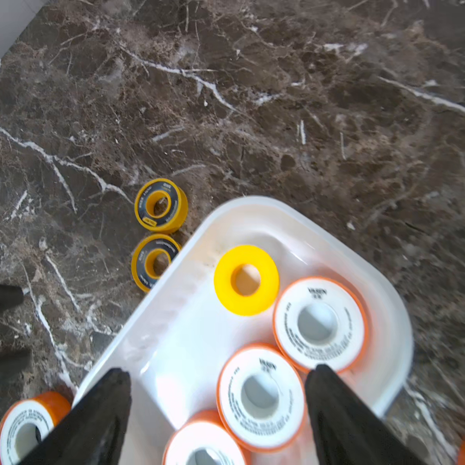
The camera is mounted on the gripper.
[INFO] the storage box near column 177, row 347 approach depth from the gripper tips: 119 mm.
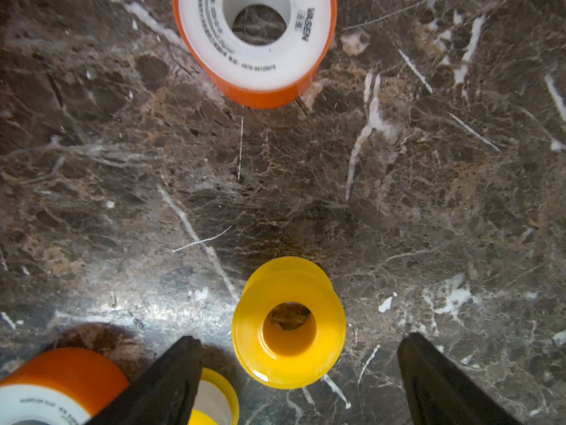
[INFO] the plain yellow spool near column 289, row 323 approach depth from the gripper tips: 40 mm.
